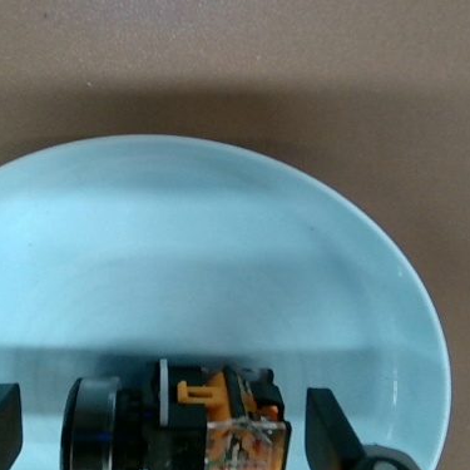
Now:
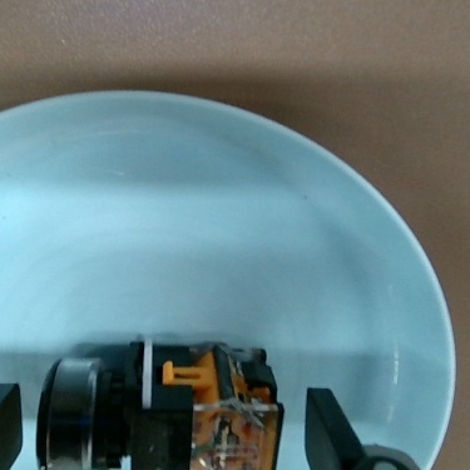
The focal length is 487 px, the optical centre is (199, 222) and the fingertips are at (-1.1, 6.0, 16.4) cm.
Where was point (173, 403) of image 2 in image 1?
[187, 421]
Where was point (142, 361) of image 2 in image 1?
[158, 379]
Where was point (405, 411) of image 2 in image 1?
[404, 418]
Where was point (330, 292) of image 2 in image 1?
[328, 305]
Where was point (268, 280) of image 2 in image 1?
[270, 297]
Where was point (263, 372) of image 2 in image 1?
[271, 391]
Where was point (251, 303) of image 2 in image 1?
[255, 320]
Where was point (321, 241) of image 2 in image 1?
[319, 258]
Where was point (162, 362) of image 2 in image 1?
[176, 382]
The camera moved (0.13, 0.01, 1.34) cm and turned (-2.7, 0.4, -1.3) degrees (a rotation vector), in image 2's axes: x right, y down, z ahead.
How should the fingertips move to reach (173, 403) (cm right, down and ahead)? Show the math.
Same point in image 1: (187, 421)
Lens distortion: small
Without the rotation = (187, 421) rotated by (2.7, -0.4, 1.3) degrees = (180, 394)
Parallax in y = 394 - 403 = -9 px, too small to triangulate
Depth ≈ 13.2 cm
Right of the camera = (x - centre x) * depth / focal length = (173 - 199) * 13.2 / 487 = -0.7 cm
Down from the camera = (y - centre y) * depth / focal length = (403 - 222) * 13.2 / 487 = 4.9 cm
From the fingertips = (right, down, depth) - fingertips = (-0.7, 4.9, 13.2) - (-1.1, 6.0, 16.4) = (0.4, -1.1, -3.2) cm
Between the fingers? maybe
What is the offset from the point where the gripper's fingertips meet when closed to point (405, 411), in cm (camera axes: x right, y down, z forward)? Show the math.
Same point in image 1: (404, 418)
Lens distortion: small
Without the rotation = (404, 418) rotated by (2.7, -0.4, 1.3) degrees = (392, 396)
Parallax in y = 396 - 411 = -15 px
Pixels from centre = 396 - 222 = 174 px
Depth = (focal length * move down - pixels from centre * move ahead) / parallax = (487 * 0.01 - 174 * 1.34) / (-15) = (4.87 - 233.16) / (-15) = -228.29 / (-15) = 15.2 cm
Right of the camera = (x - centre x) * depth / focal length = (405 - 199) * 15.2 / 487 = 6.4 cm
Down from the camera = (y - centre y) * depth / focal length = (411 - 222) * 15.2 / 487 = 5.9 cm
From the fingertips = (right, down, depth) - fingertips = (6.4, 5.9, 15.2) - (-1.1, 6.0, 16.4) = (7.5, -0.1, -1.2) cm
Between the fingers? no
